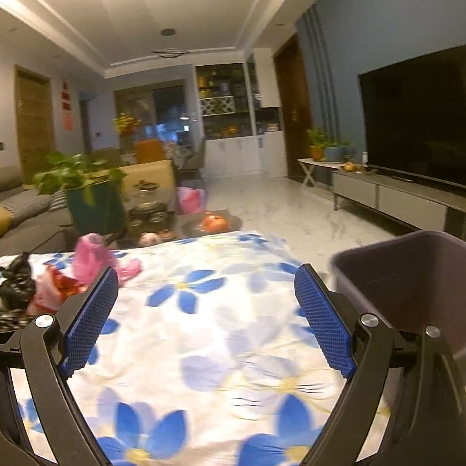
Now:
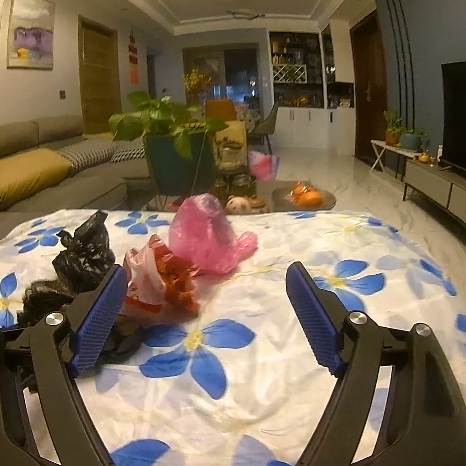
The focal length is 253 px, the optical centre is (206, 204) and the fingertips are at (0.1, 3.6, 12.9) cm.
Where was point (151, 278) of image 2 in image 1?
[50, 290]
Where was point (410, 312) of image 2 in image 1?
[240, 303]
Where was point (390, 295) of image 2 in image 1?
[224, 292]
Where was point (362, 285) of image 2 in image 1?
[202, 286]
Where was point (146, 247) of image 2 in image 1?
[46, 270]
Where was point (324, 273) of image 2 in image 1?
[175, 281]
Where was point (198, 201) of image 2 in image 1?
[85, 239]
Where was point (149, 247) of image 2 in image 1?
[48, 270]
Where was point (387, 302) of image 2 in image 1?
[218, 297]
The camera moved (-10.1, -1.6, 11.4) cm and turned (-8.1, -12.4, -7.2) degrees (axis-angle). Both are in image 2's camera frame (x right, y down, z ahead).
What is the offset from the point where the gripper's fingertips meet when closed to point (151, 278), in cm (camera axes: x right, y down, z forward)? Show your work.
Match in image 1: (50, 290)
Lens distortion: too large to triangulate
Depth by eye ~ 20.0 cm
Right of the camera ~ -4.6 cm
Down from the camera ~ 6.1 cm
From the fingertips = (right, down, depth) - fingertips = (-4.6, 6.1, 20.0) - (0.1, 3.6, 12.9) = (-4.7, 2.5, 7.1) cm
Is that point where the fingertips would close? no
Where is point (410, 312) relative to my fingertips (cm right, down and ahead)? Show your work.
Match in image 1: (240, 303)
Lens distortion: too large to triangulate
Depth by eye ~ 15.9 cm
Right of the camera ~ 18.8 cm
Down from the camera ~ 9.9 cm
From the fingertips = (right, down, depth) - fingertips = (18.8, 9.9, 15.9) - (0.1, 3.6, 12.9) = (18.7, 6.3, 3.0) cm
Is that point where the fingertips would close? no
